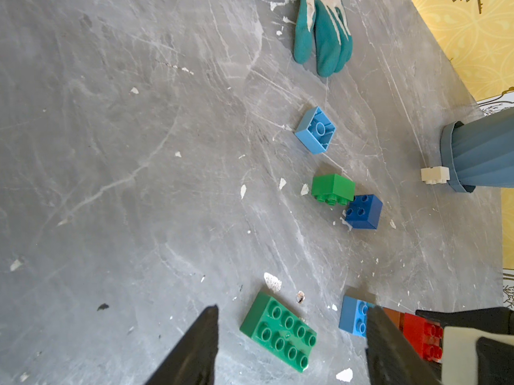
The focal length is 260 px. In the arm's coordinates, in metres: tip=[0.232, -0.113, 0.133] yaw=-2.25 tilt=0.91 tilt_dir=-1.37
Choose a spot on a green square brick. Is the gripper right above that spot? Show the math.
Green square brick: pixel (332, 188)
Going straight down, the gripper lands at: (178, 273)
Offset right in the image: about 0.131 m
Offset up in the image: about 0.064 m
Image right, in the arm's axes = (cos(yaw), sin(yaw)) = (cos(-2.25), sin(-2.25)) = (-0.628, -0.778)
Image up, in the arm's axes = (-sin(yaw), cos(yaw)) = (0.778, -0.628)
Move = offset right * image right + offset up * image up = 0.131 * (-0.628, -0.778) + 0.064 * (0.778, -0.628) = (-0.032, -0.142) m
New position = tip + move = (0.232, -0.113) + (-0.032, -0.142) = (0.200, -0.255) m
Length of the move = sqrt((-0.032)^2 + (-0.142)^2) = 0.146 m
Lined up (within 0.02 m)? 0.146 >= 0.02, so no
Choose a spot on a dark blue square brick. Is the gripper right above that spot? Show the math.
Dark blue square brick: pixel (363, 212)
Going straight down, the gripper lands at: (178, 273)
Offset right in the image: about 0.184 m
Offset up in the image: about 0.044 m
Image right, in the arm's axes = (cos(yaw), sin(yaw)) = (cos(-2.25), sin(-2.25)) = (-0.628, -0.778)
Image up, in the arm's axes = (-sin(yaw), cos(yaw)) = (0.778, -0.628)
Move = offset right * image right + offset up * image up = 0.184 * (-0.628, -0.778) + 0.044 * (0.778, -0.628) = (-0.081, -0.171) m
New position = tip + move = (0.232, -0.113) + (-0.081, -0.171) = (0.151, -0.284) m
Length of the move = sqrt((-0.081)^2 + (-0.171)^2) = 0.189 m
Lined up (within 0.02 m)? 0.189 >= 0.02, so no
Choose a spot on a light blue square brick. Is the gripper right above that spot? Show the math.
Light blue square brick: pixel (315, 135)
Going straight down, the gripper lands at: (178, 273)
Offset right in the image: about 0.119 m
Offset up in the image: about 0.115 m
Image right, in the arm's axes = (cos(yaw), sin(yaw)) = (cos(-2.25), sin(-2.25)) = (-0.628, -0.778)
Image up, in the arm's axes = (-sin(yaw), cos(yaw)) = (0.778, -0.628)
Move = offset right * image right + offset up * image up = 0.119 * (-0.628, -0.778) + 0.115 * (0.778, -0.628) = (0.015, -0.165) m
New position = tip + move = (0.232, -0.113) + (0.015, -0.165) = (0.247, -0.278) m
Length of the move = sqrt(0.015^2 + (-0.165)^2) = 0.166 m
Lined up (within 0.02 m)? 0.166 >= 0.02, so no
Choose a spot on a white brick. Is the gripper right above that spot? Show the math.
White brick: pixel (434, 175)
Going straight down, the gripper lands at: (178, 273)
Offset right in the image: about 0.382 m
Offset up in the image: about 0.104 m
Image right, in the arm's axes = (cos(yaw), sin(yaw)) = (cos(-2.25), sin(-2.25)) = (-0.628, -0.778)
Image up, in the arm's axes = (-sin(yaw), cos(yaw)) = (0.778, -0.628)
Move = offset right * image right + offset up * image up = 0.382 * (-0.628, -0.778) + 0.104 * (0.778, -0.628) = (-0.159, -0.363) m
New position = tip + move = (0.232, -0.113) + (-0.159, -0.363) = (0.073, -0.476) m
Length of the move = sqrt((-0.159)^2 + (-0.363)^2) = 0.396 m
Lined up (within 0.02 m)? 0.396 >= 0.02, so no
